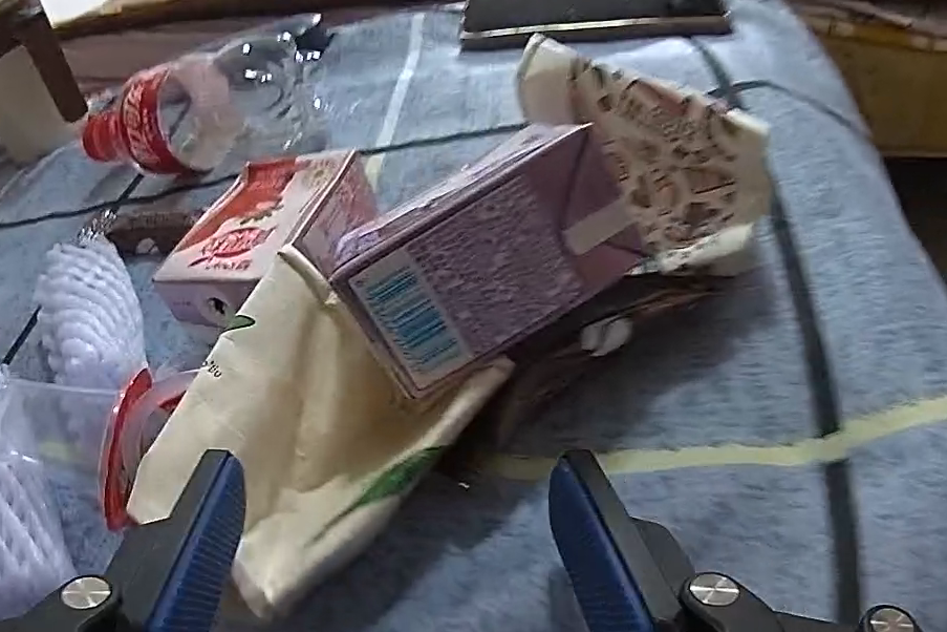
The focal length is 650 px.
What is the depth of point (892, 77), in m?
0.523
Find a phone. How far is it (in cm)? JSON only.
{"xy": [583, 4], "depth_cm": 34.2}
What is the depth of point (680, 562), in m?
0.082
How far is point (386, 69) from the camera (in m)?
0.352
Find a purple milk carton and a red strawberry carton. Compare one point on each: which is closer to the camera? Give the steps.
Purple milk carton: at (455, 275), depth ≈ 14.8 cm
Red strawberry carton: at (303, 204), depth ≈ 21.3 cm
Comparison: 14.8 < 21.3
Closer to the camera: purple milk carton
